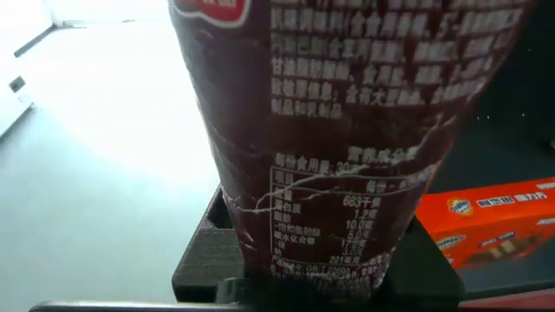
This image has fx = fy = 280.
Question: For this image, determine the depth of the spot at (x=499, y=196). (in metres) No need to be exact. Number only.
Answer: 0.28

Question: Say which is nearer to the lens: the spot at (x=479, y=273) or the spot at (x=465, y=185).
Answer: spot at (x=479, y=273)

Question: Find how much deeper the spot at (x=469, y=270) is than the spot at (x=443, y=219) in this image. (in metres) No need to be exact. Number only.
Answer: 0.05

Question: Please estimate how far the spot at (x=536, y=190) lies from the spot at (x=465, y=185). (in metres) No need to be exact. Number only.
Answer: 0.16

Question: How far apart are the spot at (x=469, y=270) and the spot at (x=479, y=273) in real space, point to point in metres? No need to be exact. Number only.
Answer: 0.01

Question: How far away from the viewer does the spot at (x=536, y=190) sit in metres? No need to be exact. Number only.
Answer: 0.28

